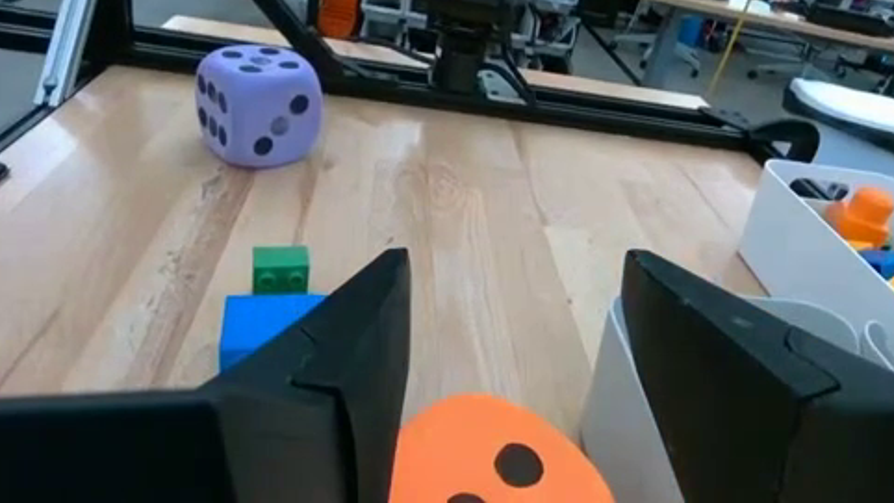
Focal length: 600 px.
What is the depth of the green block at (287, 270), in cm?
33.8
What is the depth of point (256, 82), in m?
0.452
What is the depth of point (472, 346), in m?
0.359
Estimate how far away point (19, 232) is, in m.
0.369
